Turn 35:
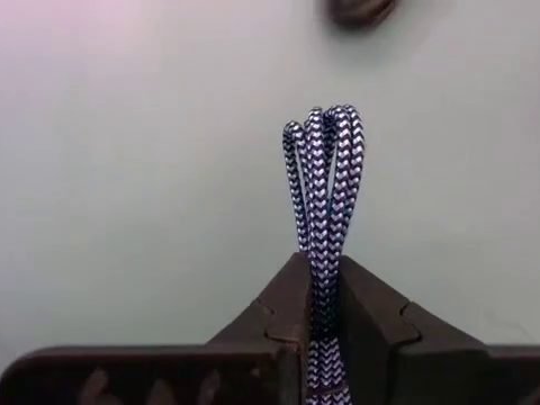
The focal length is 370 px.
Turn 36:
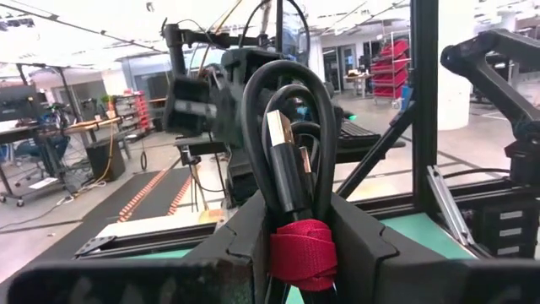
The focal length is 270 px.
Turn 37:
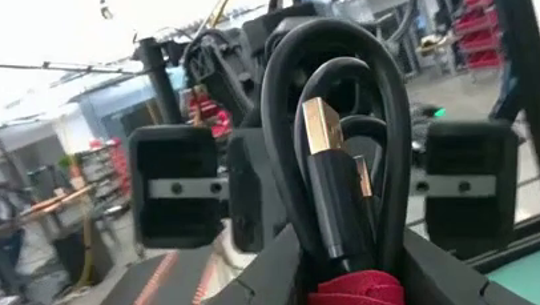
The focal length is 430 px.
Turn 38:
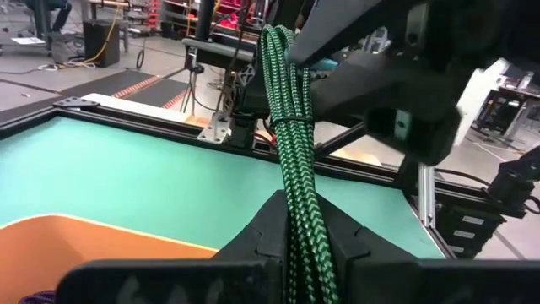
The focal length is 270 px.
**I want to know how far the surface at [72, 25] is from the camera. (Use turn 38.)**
3354 millimetres

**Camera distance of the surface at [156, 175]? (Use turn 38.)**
440 millimetres

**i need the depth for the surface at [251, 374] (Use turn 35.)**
35 millimetres

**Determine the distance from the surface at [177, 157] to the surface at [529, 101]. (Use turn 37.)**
481 millimetres

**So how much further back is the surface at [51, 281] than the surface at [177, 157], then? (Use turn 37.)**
3516 millimetres

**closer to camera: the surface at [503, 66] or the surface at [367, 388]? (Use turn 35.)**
The surface at [367, 388]

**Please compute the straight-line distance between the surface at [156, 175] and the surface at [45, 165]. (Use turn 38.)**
153 millimetres

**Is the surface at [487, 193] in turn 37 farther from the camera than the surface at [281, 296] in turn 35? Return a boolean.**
True

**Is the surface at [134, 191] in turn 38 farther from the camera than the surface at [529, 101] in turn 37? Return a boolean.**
False

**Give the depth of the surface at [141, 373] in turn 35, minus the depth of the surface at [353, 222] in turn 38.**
-41 millimetres

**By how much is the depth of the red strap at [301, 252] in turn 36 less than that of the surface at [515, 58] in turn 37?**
430 millimetres

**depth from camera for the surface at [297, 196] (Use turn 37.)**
93 millimetres

